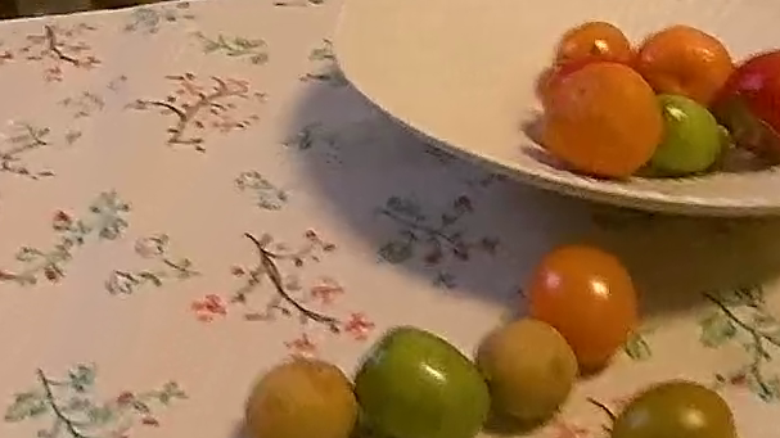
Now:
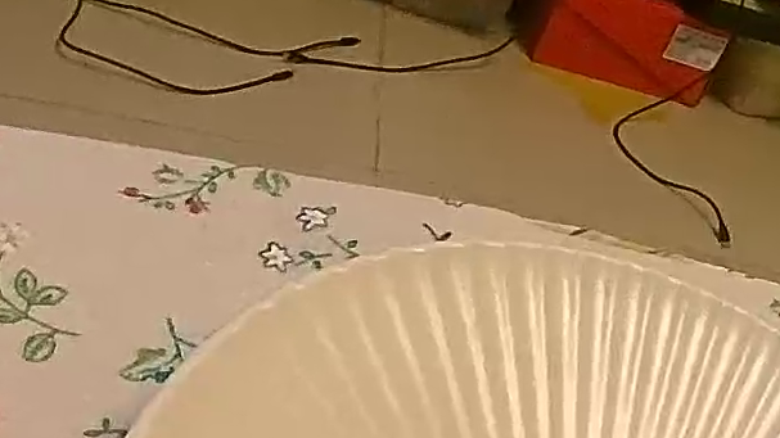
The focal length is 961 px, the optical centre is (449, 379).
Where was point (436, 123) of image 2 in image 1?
hidden
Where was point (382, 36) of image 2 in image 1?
hidden
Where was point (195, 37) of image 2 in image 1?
hidden
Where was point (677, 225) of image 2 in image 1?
hidden
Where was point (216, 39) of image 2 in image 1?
hidden
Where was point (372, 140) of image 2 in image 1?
hidden
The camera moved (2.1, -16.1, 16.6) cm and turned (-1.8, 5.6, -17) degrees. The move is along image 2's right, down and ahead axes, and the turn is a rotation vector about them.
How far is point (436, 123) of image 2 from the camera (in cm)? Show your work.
In image 1: hidden, so can't triangulate
Depth ≈ 92.3 cm
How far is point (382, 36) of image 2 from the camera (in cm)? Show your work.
In image 1: hidden, so can't triangulate
Depth ≈ 100.1 cm
